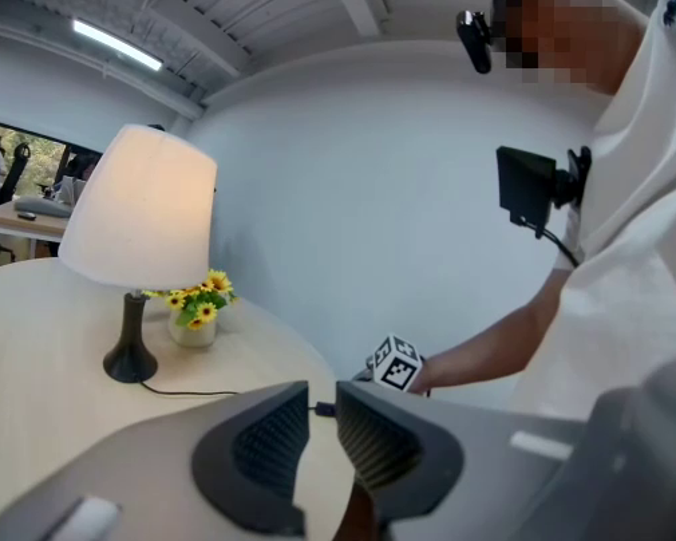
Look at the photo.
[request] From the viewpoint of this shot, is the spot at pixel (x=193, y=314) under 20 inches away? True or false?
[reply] true
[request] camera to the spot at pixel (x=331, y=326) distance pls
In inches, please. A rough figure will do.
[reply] 38 inches
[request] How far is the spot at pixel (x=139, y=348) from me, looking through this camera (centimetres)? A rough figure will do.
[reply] 22 centimetres
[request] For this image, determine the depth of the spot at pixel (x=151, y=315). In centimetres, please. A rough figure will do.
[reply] 37 centimetres
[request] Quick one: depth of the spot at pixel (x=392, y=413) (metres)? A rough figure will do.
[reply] 0.07 metres
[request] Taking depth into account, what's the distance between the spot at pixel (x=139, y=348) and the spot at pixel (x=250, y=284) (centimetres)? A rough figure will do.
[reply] 103 centimetres
